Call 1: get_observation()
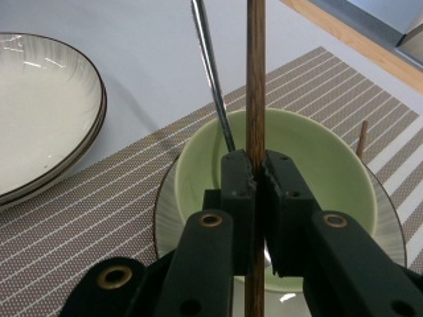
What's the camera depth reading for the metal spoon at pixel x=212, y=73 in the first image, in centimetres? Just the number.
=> 19.2
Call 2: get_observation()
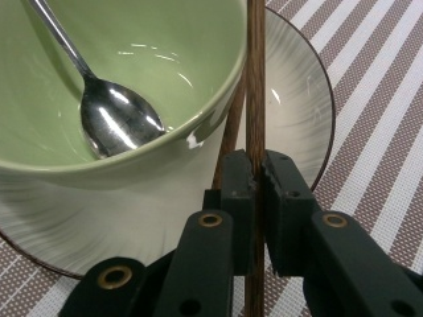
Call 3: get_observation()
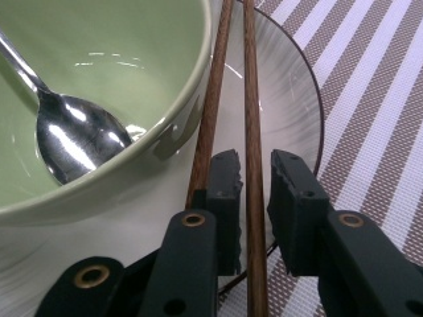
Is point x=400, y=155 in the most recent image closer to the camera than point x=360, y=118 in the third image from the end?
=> Yes.
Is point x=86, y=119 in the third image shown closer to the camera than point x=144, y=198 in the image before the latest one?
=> Yes.
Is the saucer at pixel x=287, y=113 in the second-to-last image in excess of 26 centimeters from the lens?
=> No.
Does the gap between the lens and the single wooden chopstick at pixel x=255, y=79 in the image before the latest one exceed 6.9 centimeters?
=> Yes.
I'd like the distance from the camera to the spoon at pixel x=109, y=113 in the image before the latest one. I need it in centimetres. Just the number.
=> 14.0
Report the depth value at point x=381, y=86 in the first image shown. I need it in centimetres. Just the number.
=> 34.2
